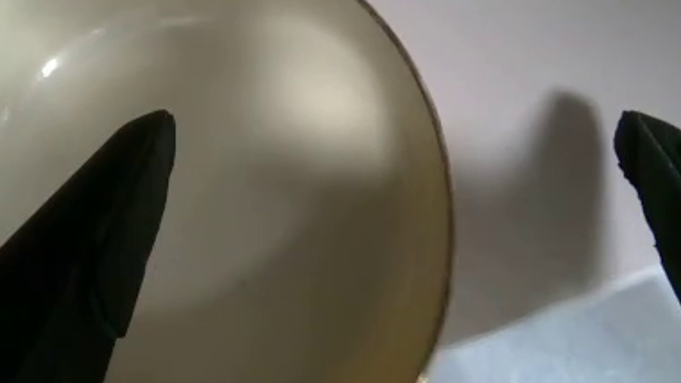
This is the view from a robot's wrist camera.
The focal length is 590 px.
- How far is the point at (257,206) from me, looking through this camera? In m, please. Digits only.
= 0.174
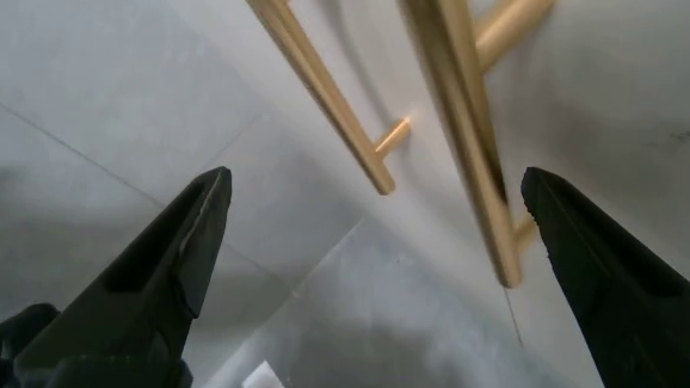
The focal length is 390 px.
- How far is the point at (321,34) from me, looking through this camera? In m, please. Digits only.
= 0.200
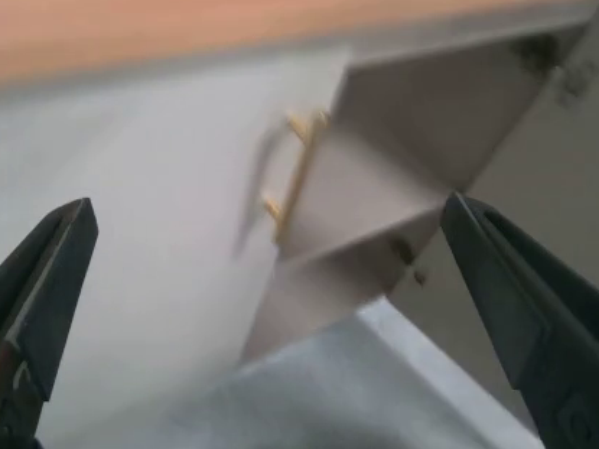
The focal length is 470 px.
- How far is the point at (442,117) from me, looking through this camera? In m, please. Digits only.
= 0.764
